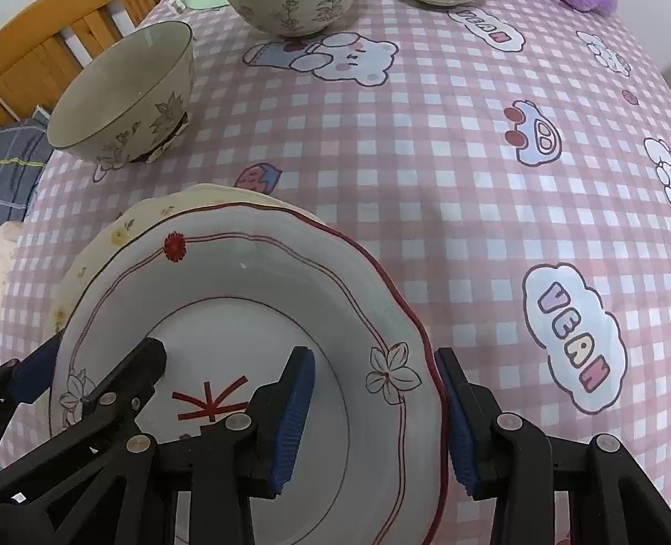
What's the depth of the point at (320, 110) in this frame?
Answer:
22.4 cm
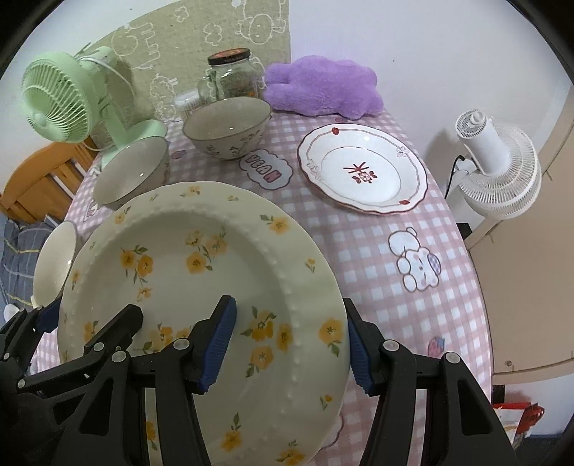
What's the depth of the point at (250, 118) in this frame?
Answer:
29.4 cm
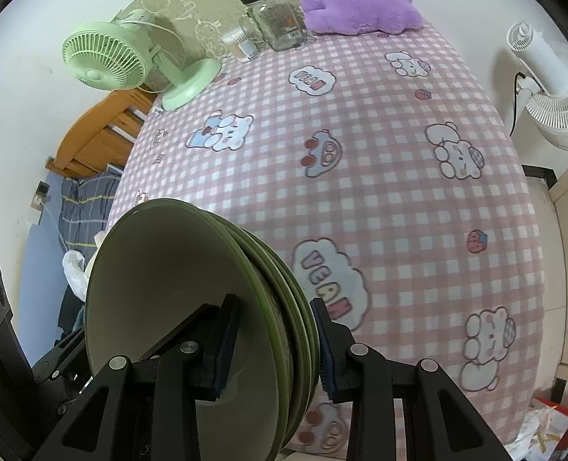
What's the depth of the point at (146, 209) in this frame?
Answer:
9.1 cm
